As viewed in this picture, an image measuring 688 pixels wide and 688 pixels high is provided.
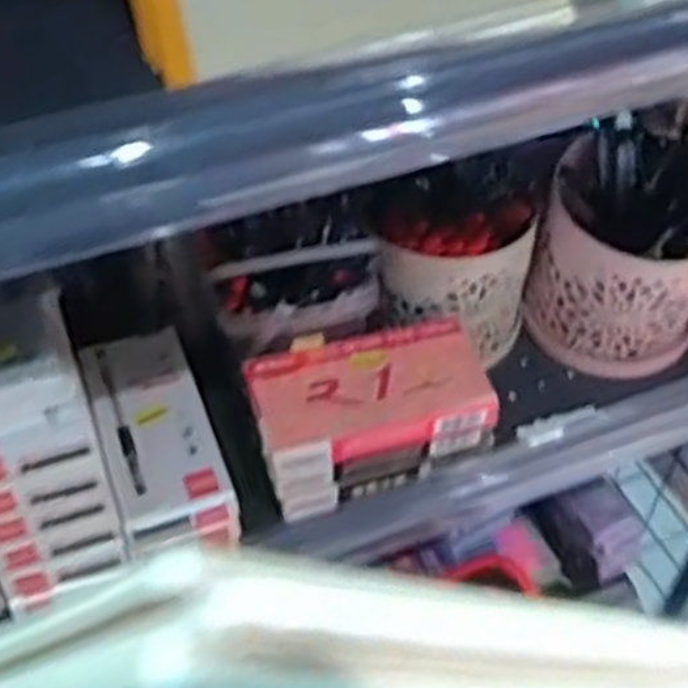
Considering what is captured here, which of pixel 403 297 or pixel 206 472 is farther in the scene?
pixel 403 297

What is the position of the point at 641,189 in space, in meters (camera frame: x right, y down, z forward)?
(0.219, -0.114, 0.742)

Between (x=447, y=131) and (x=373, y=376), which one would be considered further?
(x=373, y=376)

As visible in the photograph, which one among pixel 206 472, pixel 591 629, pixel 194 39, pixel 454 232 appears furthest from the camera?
pixel 454 232

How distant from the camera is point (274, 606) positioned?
0.505 feet

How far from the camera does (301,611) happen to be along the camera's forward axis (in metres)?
0.157

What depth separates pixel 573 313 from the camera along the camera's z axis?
73.9 centimetres

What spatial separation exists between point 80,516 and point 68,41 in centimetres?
26.7

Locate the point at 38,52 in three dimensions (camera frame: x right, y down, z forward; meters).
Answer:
(-0.167, -0.159, 0.547)

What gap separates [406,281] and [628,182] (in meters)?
0.186

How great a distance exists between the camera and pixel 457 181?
0.716 metres

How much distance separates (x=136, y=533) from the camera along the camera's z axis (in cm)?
59.4

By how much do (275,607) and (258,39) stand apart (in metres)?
0.321

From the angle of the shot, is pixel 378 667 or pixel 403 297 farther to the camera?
pixel 403 297

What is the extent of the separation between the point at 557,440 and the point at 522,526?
0.295 metres

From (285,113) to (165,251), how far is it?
30.0cm

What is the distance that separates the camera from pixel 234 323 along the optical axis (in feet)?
2.105

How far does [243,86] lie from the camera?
42.2cm

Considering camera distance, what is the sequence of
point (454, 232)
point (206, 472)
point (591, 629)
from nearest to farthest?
point (591, 629)
point (206, 472)
point (454, 232)

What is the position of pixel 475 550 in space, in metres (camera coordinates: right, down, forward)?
(0.116, 0.182, 0.871)

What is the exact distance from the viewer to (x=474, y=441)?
67.1 cm

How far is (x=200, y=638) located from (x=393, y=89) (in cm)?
32.7

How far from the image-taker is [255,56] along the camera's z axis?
1.389 feet
